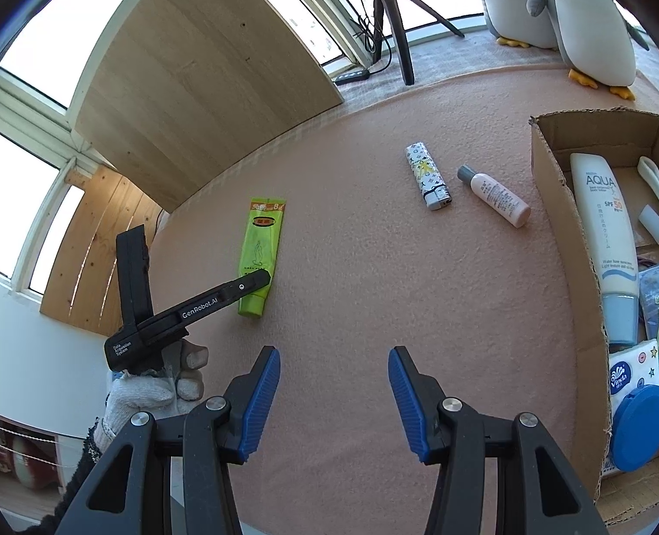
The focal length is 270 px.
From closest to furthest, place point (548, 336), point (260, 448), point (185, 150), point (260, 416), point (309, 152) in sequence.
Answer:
point (260, 416) < point (548, 336) < point (260, 448) < point (309, 152) < point (185, 150)

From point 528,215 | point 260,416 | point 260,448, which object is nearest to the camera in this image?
point 260,416

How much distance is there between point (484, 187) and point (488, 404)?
161 millimetres

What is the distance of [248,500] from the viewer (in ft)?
0.649

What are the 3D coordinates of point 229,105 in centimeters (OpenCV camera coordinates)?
(-17.5, -28.8, 38.6)

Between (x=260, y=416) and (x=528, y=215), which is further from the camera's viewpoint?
(x=528, y=215)

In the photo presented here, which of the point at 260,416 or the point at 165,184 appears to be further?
the point at 165,184

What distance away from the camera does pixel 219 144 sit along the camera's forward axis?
46.1 centimetres

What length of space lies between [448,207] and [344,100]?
0.286 m

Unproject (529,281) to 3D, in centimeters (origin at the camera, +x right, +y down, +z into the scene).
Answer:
(14.3, 0.8, 15.2)

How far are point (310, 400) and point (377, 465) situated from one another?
8.3cm

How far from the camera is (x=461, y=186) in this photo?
0.210m

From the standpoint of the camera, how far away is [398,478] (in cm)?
14.7

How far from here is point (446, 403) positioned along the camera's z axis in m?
0.073

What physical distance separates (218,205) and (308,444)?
42.6cm

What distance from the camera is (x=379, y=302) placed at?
216mm

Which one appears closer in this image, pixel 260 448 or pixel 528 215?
pixel 528 215

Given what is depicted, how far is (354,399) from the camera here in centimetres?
19.3

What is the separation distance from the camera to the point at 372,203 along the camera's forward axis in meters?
0.259

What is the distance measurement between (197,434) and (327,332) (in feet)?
0.580

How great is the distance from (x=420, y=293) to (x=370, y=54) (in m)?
0.450

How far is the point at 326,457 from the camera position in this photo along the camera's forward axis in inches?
7.19

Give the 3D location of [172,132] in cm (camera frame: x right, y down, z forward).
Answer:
(-32.0, -28.1, 43.2)
